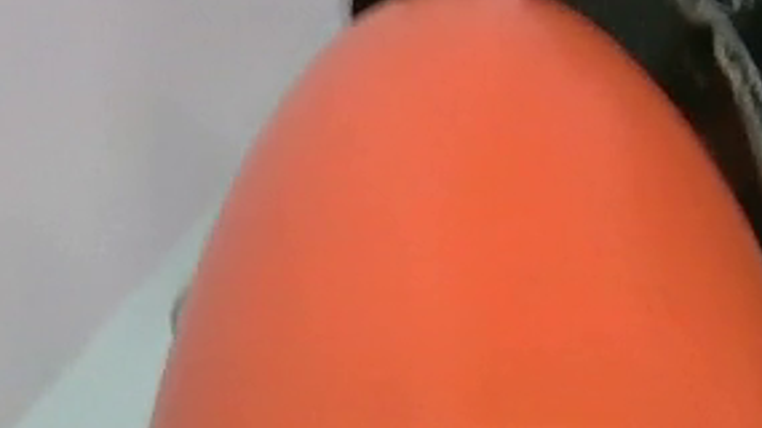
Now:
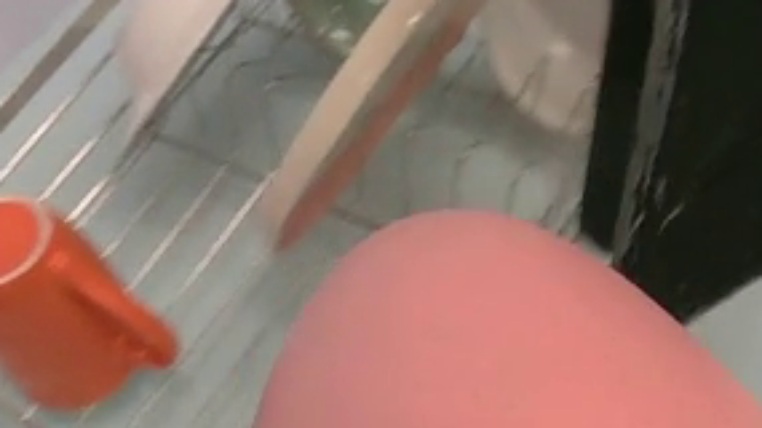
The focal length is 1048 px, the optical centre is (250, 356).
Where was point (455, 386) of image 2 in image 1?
moved
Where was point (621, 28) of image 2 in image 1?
moved
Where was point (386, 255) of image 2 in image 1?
moved
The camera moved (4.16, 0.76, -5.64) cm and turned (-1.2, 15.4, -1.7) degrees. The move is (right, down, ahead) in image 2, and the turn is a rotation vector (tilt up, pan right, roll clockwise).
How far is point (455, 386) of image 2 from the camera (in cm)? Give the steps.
In image 1: it moved, so can't triangulate
Depth by eye: about 11.0 cm
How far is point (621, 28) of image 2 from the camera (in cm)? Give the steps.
In image 1: it moved, so can't triangulate
Depth by eye: about 30.1 cm
